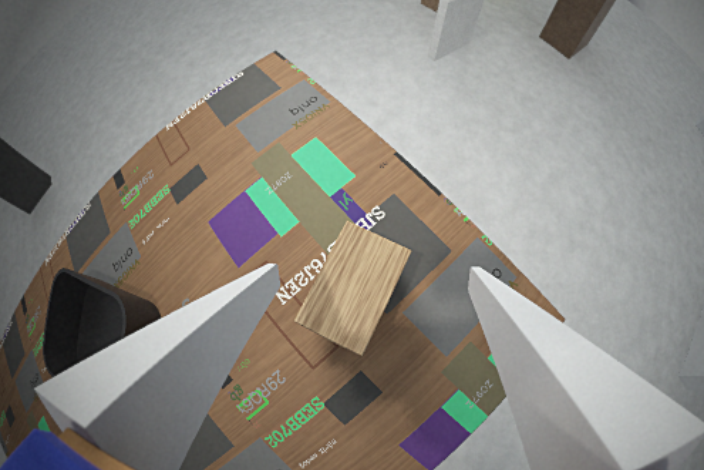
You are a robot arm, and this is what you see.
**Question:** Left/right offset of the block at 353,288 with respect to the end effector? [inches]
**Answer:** 0.7 inches left

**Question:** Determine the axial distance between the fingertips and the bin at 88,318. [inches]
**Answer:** about 2.2 inches

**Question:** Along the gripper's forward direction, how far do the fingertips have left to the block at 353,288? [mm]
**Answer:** about 53 millimeters

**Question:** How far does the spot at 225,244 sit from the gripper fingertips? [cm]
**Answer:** about 20.7 centimeters

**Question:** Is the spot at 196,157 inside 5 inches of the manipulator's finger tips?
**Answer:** no

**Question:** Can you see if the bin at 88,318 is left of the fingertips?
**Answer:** yes

